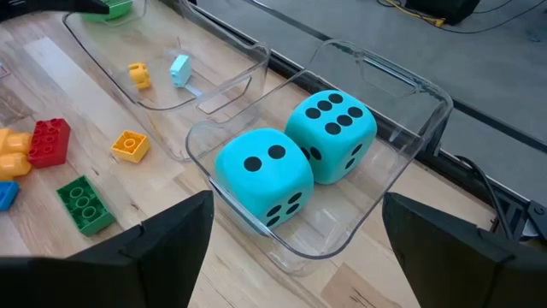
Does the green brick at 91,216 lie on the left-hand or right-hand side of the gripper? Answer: left
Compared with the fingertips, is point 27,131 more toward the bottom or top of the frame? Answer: top
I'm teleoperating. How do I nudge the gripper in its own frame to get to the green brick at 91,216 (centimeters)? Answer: left by 20.4, down by 10.9 and forward by 15.4
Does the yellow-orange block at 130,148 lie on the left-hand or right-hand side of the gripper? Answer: left
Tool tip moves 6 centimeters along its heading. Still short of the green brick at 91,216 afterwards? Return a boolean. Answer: true
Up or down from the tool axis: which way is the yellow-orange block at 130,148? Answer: down
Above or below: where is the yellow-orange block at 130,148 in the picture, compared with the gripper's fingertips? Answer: above
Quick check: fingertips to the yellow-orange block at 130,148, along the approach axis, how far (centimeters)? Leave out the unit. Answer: 23.3
